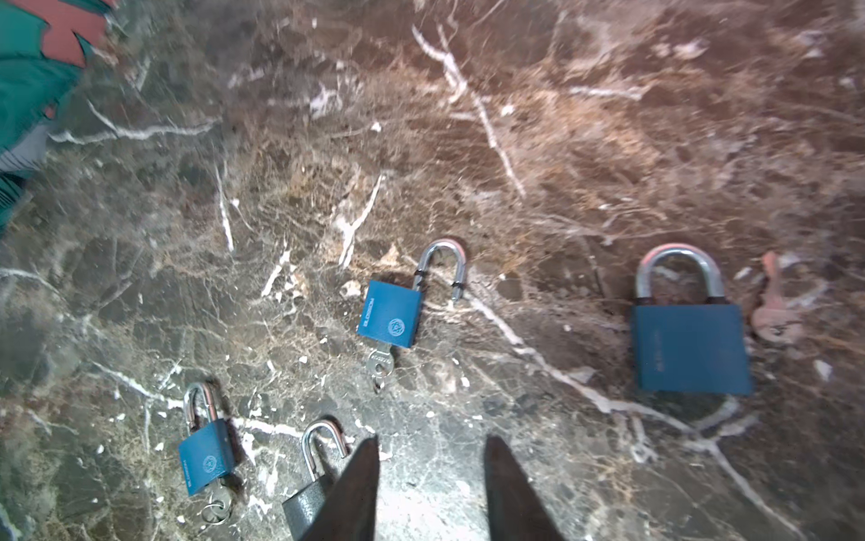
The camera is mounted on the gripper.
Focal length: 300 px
Taking image rows numbered from the top, is the row of the grey padlock at pixel <301, 510> minus the row of the open blue padlock at pixel <390, 313> negative or positive?
=> positive
Were the photo printed and hung upside down on a wall, which of the open blue padlock at pixel <390, 313> or the grey padlock at pixel <301, 510> would be seen nearer the floor?
=> the open blue padlock
Which side of centre, right or left, is the only one the grey padlock at pixel <301, 510> is absent from?
=> right
